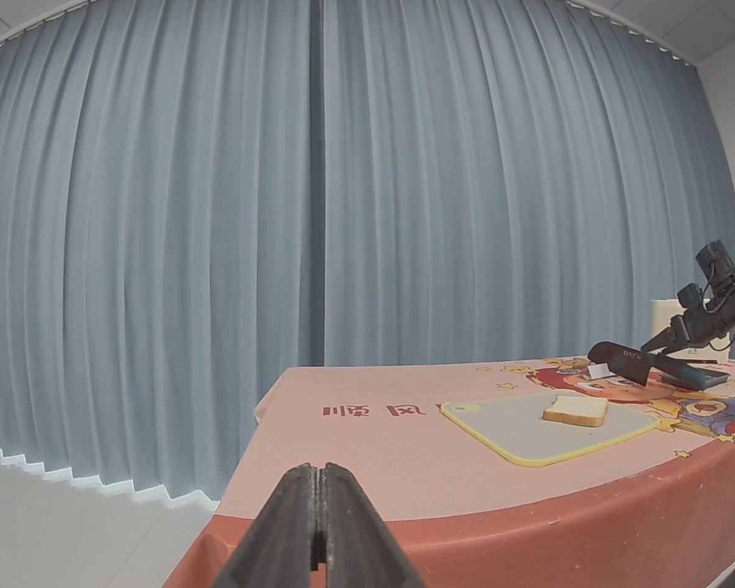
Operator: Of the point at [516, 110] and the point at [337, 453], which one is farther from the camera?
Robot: The point at [516, 110], by depth.
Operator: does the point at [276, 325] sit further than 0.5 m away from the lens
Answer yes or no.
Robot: Yes.
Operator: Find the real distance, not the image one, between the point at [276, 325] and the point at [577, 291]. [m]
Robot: They're about 1.34 m apart.
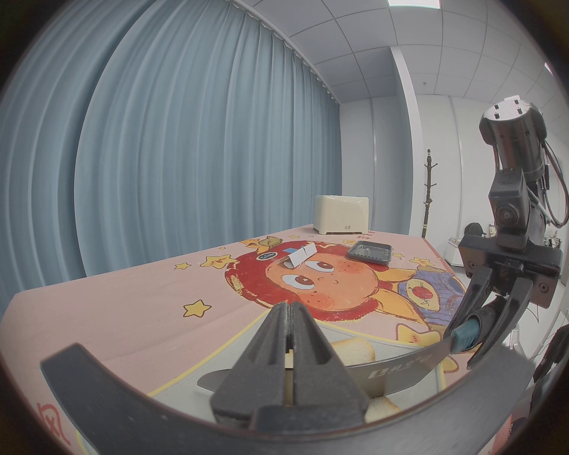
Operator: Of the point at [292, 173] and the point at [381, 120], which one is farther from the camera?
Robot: The point at [381, 120], by depth.
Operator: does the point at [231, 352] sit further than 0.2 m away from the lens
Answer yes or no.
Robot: No.
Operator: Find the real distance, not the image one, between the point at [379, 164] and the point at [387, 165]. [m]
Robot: They're about 0.15 m apart.
